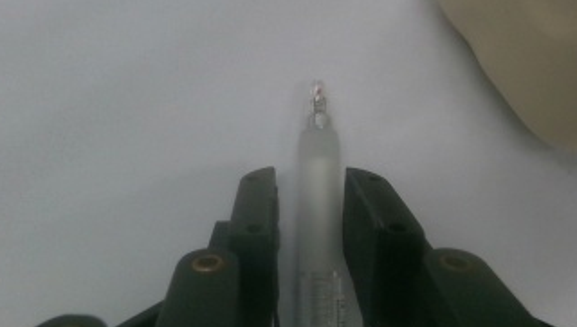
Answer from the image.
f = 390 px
Prompt: I'm checking: the point at [487, 199] further than 5 cm from the camera? Reply YES or NO.
Response: YES

Prompt: Which is nearest the camera out of the beige cup at [558, 42] and the point at [565, 224]?
Response: the beige cup at [558, 42]

Prompt: What is the distance between the camera and the point at [422, 17] in cm?
Response: 13.4 cm

